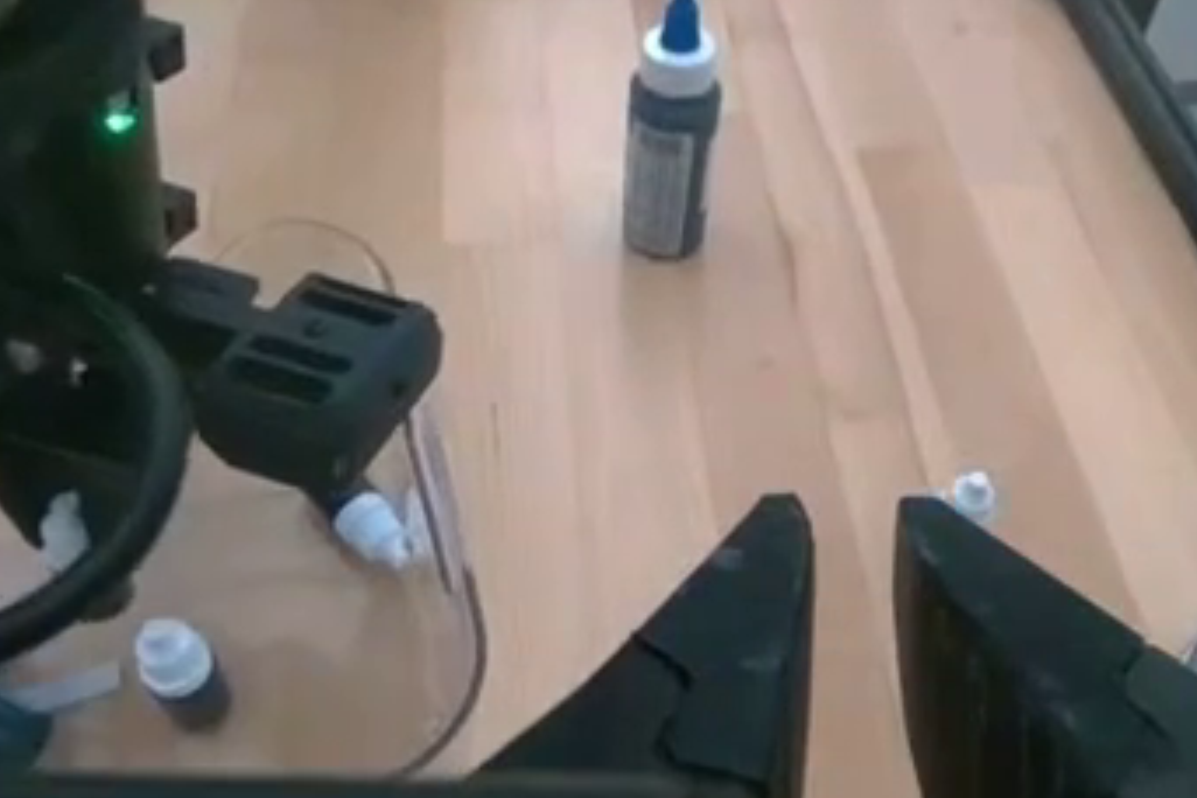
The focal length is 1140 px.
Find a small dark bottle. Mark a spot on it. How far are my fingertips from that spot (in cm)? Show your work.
Where the fingertips would meet: pixel (839, 576), depth ~ 10.9 cm
Small dark bottle: pixel (183, 673), depth ~ 31.7 cm
Ahead = object depth - fingertip depth = 31.7 - 10.9 = 20.8 cm
Right of the fingertips ~ -16.4 cm
Down from the fingertips ~ 6.3 cm
Total distance = sqrt(ahead**2 + right**2 + down**2) = sqrt(20.8**2 + (-16.4)**2 + 6.3**2) = 27.2 cm
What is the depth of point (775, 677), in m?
0.070
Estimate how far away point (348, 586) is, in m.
0.359
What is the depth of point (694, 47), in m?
0.404
